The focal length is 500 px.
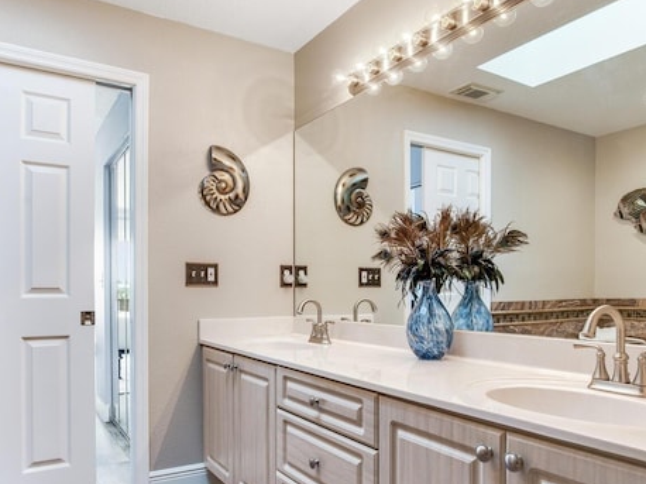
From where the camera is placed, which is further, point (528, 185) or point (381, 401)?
point (528, 185)

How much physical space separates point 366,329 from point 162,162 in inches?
51.7

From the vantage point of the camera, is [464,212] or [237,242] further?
[237,242]

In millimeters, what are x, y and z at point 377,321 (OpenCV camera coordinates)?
(253, 369, 2336)

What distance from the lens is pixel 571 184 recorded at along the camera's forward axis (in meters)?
1.64

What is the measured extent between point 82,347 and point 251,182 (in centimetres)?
121

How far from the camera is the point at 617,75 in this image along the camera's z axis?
1.49 metres

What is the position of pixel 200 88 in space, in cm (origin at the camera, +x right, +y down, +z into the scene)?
(-65, -81, 270)

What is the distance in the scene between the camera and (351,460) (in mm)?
1474

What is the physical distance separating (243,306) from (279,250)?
1.27 ft

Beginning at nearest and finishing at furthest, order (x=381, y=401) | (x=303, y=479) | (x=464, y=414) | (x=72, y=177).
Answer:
(x=464, y=414), (x=381, y=401), (x=303, y=479), (x=72, y=177)

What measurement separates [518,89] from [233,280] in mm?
1656

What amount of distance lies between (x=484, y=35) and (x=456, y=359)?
46.8 inches

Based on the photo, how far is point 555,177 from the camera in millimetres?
1689

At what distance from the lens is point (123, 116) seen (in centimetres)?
337

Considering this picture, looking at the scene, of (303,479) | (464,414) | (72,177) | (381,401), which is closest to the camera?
(464,414)

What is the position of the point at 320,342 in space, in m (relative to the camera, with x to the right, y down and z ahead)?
(-0.01, 0.49, 2.44)

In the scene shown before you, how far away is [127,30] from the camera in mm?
2517

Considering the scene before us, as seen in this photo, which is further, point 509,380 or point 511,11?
point 511,11

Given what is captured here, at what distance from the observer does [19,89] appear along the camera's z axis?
2.28m

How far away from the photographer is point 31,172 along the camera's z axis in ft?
7.54

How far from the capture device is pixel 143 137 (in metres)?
2.51

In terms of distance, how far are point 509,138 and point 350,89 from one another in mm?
977
